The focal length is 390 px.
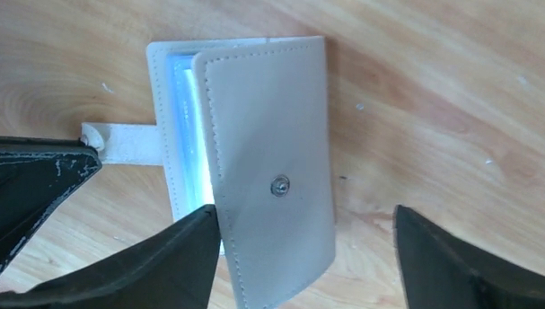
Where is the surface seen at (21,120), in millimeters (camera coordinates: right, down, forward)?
(-132, -18, 217)

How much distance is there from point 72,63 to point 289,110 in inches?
4.74

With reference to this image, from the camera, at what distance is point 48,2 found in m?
0.194

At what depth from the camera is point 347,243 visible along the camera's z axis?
20.6 cm

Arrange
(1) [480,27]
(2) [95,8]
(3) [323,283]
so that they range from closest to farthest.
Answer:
1. (1) [480,27]
2. (2) [95,8]
3. (3) [323,283]

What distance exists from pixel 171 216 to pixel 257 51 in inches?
4.70

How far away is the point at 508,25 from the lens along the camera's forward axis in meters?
0.161

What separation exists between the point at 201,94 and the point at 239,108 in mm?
15

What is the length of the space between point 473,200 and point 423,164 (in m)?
0.033

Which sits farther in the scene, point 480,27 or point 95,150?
point 95,150

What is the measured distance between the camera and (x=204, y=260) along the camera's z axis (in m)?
0.126

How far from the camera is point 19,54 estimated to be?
20.5cm

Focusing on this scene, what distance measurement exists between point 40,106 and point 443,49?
0.666ft

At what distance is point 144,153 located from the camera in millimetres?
210

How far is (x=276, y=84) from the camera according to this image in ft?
0.473

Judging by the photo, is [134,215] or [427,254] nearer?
[427,254]

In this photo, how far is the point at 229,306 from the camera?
232 mm

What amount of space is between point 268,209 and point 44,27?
0.144m

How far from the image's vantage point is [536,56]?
162 millimetres

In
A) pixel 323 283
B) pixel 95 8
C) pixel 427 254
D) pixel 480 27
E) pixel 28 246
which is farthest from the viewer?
pixel 28 246

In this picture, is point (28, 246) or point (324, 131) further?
point (28, 246)

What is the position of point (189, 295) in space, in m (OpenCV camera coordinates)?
(-0.024, 0.041, 0.112)

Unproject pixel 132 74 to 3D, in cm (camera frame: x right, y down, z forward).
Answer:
(-6.8, -3.9, 19.8)
